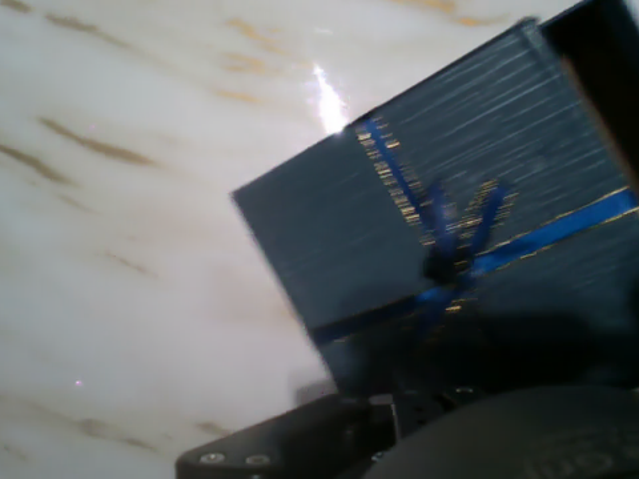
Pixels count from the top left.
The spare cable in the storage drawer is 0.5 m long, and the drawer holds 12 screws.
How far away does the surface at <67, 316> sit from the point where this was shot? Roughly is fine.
Around 0.35 m.
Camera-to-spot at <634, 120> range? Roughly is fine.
About 0.30 m from the camera.
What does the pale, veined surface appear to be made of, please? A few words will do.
Marble or a marble-look material
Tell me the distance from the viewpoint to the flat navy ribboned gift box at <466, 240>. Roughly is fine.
About 0.25 m from the camera.
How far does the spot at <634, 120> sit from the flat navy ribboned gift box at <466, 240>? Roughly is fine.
Around 0.12 m, point to point.
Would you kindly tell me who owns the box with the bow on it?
I'm afraid the photo can't show who owns the box.
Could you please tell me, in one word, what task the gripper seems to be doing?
Grasping
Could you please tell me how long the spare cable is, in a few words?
0.5 m long
